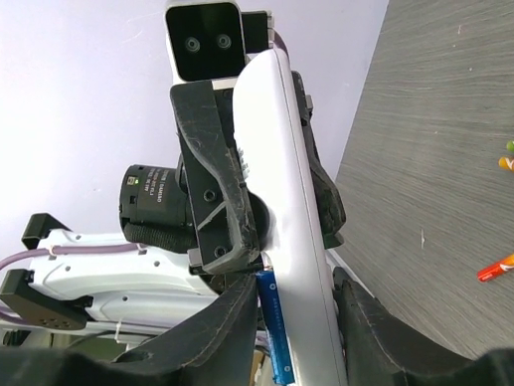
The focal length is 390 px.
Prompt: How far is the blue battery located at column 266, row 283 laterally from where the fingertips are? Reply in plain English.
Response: The horizontal offset in the image from the tool tip to the blue battery is 1.1 cm left.

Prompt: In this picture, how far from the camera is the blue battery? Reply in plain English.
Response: The camera sees the blue battery at a depth of 13.8 cm.

